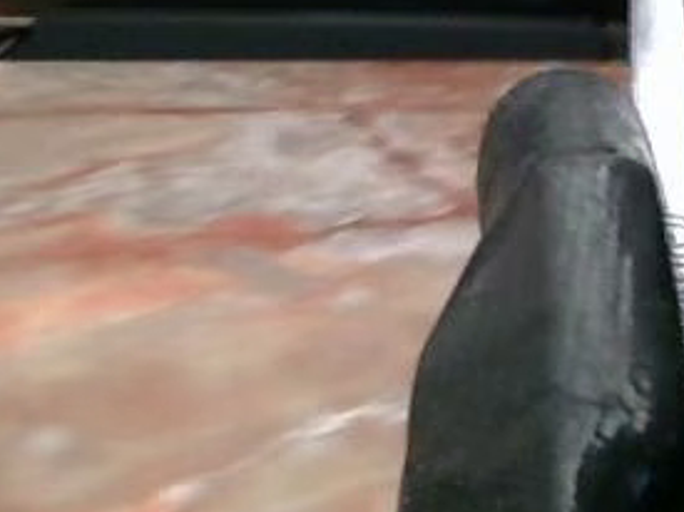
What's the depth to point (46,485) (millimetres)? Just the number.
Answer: 342
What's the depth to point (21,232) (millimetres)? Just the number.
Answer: 519
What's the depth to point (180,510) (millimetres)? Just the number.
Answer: 327
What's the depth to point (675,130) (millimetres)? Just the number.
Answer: 92
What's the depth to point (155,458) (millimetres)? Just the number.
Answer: 350
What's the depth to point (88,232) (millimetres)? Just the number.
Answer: 517
